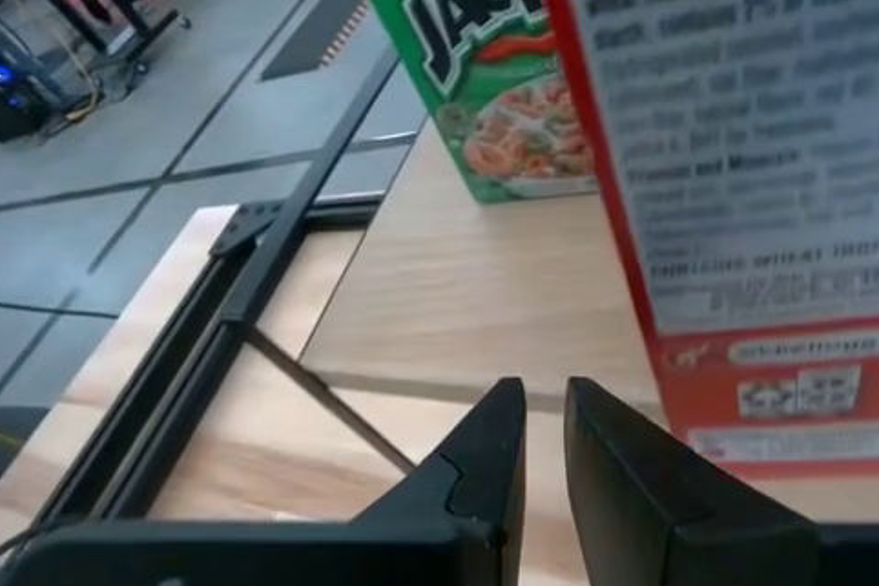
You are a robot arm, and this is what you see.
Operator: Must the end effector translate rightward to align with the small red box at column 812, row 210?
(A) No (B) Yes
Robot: (B) Yes
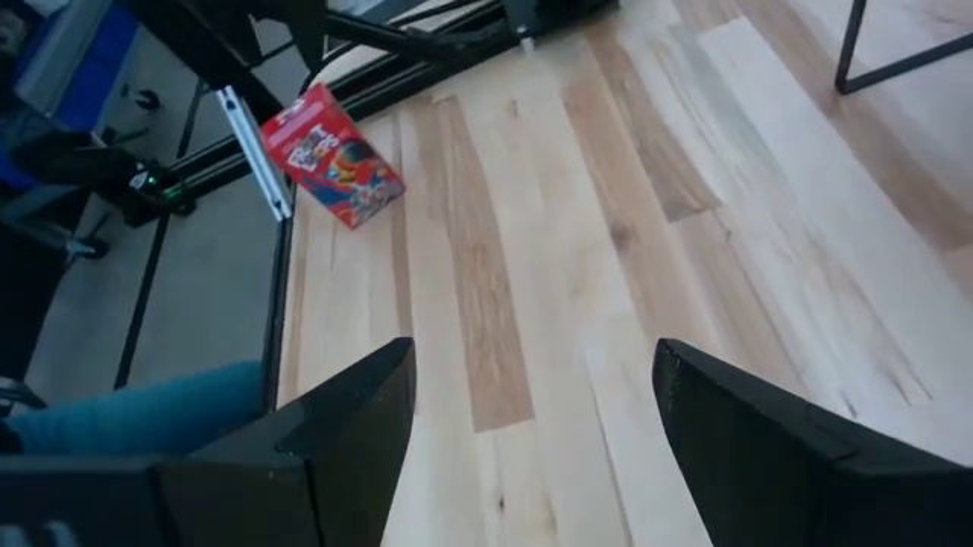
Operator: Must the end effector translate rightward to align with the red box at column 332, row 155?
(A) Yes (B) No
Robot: (B) No
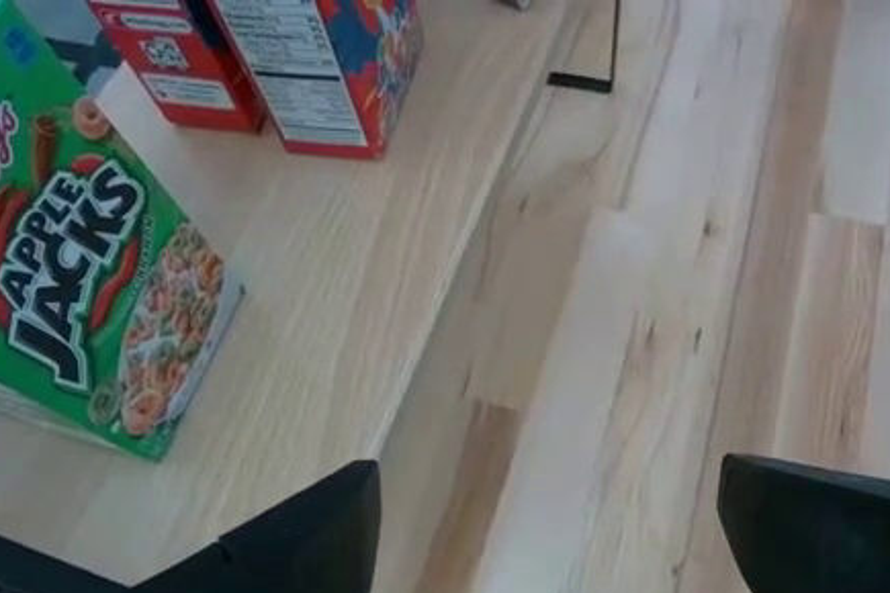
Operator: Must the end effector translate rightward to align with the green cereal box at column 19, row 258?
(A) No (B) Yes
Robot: (A) No
